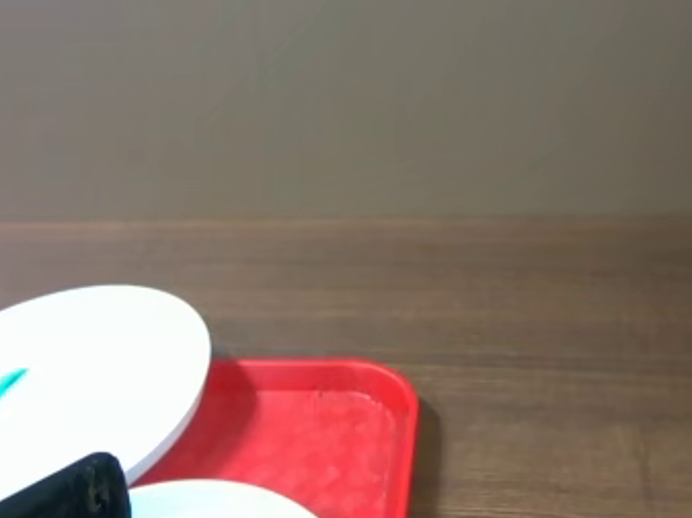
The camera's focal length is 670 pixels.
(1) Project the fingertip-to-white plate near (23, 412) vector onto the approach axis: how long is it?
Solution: Still 22.8 cm.
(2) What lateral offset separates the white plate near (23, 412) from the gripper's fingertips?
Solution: 24.3 cm left, roughly.
